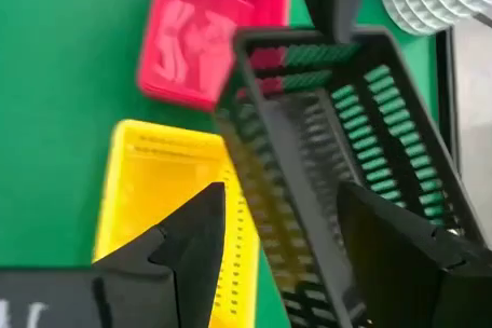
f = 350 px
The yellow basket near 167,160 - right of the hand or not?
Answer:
no
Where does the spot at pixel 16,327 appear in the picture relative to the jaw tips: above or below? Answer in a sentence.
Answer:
In the picture, the spot at pixel 16,327 is below the jaw tips.
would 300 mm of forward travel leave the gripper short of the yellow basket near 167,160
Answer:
no
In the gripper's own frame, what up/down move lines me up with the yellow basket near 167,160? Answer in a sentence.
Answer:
Shift 66 mm down.
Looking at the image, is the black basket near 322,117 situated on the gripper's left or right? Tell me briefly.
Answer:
Hmm, right.
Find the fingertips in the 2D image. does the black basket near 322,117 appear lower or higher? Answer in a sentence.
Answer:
The black basket near 322,117 is higher in the 2D image.
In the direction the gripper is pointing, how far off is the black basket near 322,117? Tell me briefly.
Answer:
Estimated 107 mm.
